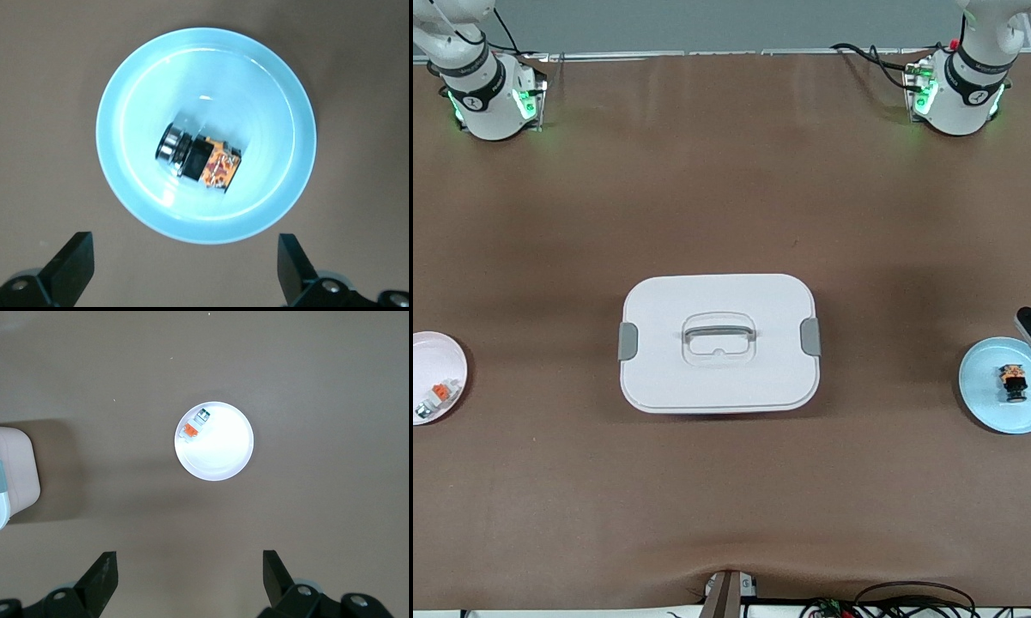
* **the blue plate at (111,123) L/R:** left
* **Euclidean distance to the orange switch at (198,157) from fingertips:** 9.6 cm
